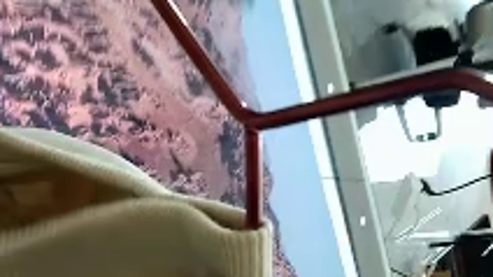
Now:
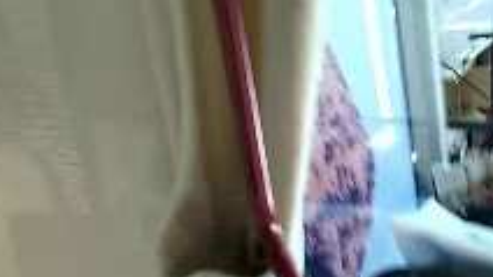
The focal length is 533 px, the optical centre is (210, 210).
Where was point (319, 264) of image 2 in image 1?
out of view
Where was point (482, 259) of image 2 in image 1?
out of view
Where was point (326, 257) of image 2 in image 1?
out of view
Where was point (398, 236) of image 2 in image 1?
out of view
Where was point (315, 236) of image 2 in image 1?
out of view
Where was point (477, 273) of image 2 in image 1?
out of view
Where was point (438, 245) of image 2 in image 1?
out of view
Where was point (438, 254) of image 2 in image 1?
out of view
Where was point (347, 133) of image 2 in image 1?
out of view
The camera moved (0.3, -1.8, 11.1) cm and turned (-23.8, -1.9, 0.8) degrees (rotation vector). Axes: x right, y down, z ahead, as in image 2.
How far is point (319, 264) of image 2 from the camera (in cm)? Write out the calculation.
In image 1: out of view, so can't triangulate
Estimated depth: about 60.9 cm
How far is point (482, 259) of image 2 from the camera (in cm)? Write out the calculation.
In image 1: out of view, so can't triangulate
Estimated depth: about 64.9 cm
